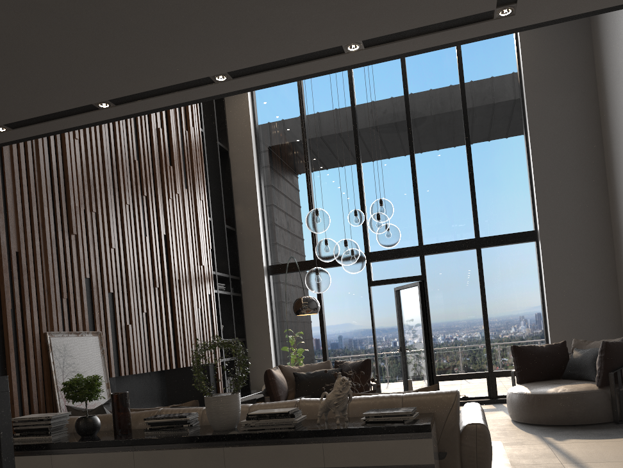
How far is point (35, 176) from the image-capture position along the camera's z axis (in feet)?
16.0

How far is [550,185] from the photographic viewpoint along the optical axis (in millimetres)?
8405

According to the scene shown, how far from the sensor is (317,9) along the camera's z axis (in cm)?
272

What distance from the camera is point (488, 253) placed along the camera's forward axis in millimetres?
8730

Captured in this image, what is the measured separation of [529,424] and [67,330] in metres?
5.02

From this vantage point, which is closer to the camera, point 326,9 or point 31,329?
point 326,9

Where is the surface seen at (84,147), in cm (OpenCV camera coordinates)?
(-219, -82, 562)

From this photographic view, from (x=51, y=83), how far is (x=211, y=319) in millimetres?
5004

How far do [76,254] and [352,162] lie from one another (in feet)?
17.6

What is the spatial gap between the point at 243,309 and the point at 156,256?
2996mm

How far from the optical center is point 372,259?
357 inches

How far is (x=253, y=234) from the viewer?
9490mm

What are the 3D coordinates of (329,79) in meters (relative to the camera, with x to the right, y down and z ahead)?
(0.29, -2.50, 9.86)

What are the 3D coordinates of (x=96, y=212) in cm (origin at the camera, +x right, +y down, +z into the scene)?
(-211, -21, 560)

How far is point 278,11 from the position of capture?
2.71 m

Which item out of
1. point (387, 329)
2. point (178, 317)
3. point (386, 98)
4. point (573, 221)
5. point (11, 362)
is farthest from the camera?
point (387, 329)

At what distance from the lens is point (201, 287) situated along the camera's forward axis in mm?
7546

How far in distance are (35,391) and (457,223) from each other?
6.58 metres

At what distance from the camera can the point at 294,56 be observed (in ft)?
10.2

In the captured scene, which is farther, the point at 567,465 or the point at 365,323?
the point at 365,323

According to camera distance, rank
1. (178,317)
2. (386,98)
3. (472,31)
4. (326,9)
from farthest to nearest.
(386,98) > (178,317) > (472,31) > (326,9)

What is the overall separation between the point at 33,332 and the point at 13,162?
53.5 inches

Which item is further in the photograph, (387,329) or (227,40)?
(387,329)
